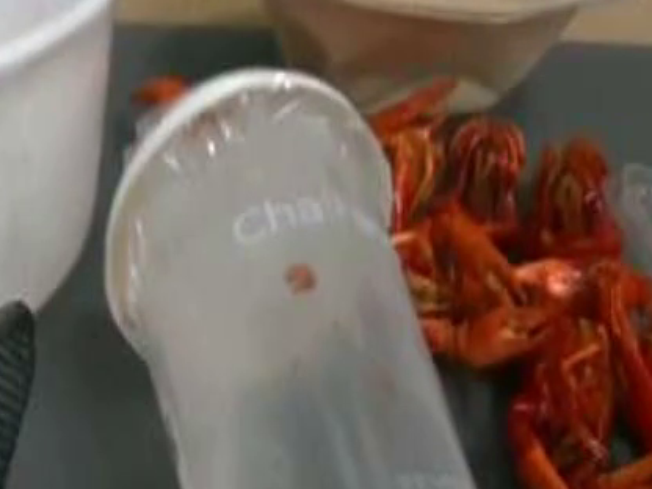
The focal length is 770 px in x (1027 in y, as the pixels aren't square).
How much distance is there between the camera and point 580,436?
8.87 inches

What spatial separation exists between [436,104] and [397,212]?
8.5 centimetres

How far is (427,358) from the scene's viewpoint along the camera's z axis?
181 mm

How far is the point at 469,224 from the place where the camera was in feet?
0.896

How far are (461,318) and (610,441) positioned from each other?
5.7 centimetres

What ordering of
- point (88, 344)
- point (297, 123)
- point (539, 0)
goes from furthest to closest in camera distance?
1. point (539, 0)
2. point (88, 344)
3. point (297, 123)

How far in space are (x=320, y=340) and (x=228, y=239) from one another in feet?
0.107

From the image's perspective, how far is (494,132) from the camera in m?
0.344

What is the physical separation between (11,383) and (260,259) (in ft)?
0.256

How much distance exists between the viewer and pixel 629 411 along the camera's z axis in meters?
0.244

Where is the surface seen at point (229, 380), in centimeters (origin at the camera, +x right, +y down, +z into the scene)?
(-2.2, 2.3, 17.0)

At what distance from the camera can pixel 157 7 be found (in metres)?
0.471

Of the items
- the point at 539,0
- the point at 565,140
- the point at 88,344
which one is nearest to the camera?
the point at 88,344

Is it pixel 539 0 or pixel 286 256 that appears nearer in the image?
pixel 286 256

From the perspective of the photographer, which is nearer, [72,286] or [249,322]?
[249,322]

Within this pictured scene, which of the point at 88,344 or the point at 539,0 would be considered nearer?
the point at 88,344

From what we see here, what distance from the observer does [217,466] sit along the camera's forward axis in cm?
16.5

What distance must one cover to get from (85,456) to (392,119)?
194 millimetres

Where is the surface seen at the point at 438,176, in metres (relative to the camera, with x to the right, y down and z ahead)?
(0.047, -0.022, 0.328)

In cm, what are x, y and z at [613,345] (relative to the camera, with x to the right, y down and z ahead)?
(9.4, 2.5, 25.5)

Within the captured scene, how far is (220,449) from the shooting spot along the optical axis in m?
0.166

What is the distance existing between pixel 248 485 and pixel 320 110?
8.5cm

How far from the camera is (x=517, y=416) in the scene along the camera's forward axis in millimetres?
232
